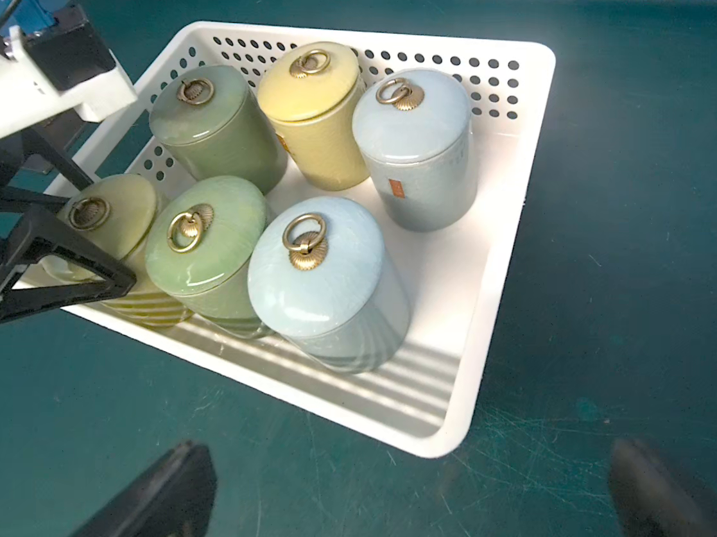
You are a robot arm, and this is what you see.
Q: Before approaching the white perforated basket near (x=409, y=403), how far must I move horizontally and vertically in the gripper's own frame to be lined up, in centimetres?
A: Right by 0.4 cm, then down by 13.1 cm.
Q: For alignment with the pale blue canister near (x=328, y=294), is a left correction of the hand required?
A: Yes.
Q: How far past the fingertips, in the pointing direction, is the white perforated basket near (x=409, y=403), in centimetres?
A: Approximately 14.3 cm.
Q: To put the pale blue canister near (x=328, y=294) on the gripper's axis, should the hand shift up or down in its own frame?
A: Down.
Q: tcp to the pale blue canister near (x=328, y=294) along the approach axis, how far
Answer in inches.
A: Approximately 5.0 in.
